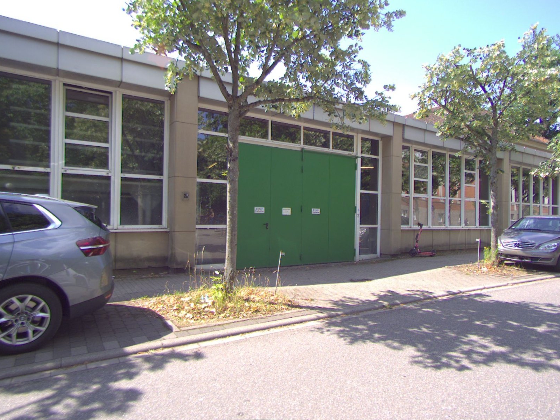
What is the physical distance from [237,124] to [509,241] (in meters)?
9.55

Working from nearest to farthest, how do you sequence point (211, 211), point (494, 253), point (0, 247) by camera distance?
point (0, 247) < point (494, 253) < point (211, 211)

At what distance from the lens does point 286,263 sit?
10.3 m

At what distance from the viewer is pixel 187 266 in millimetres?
8144

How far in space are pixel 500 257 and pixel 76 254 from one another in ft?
36.1

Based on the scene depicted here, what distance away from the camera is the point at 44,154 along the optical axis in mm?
7276

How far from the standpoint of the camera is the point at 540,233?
1050 centimetres

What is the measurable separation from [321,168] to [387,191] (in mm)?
2764

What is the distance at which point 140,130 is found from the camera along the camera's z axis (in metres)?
8.22

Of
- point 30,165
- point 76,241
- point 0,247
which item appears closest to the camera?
point 0,247

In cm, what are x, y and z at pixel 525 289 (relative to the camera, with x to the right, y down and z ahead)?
(498, 156, 729)

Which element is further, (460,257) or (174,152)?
(460,257)

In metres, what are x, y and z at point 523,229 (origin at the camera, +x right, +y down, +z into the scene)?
(7.48, 0.56, 11.03)

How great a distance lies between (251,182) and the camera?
31.8 ft

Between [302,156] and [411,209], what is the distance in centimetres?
576

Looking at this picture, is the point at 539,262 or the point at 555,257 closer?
the point at 555,257

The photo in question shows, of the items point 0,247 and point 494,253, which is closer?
point 0,247

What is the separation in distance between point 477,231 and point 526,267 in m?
6.11

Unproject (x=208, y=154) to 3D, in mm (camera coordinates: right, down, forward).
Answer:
(-5623, -4123, 26616)

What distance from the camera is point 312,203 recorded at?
10.9 meters

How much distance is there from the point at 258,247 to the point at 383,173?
5488 millimetres

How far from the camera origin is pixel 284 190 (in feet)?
33.9

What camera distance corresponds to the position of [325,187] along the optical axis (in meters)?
11.2
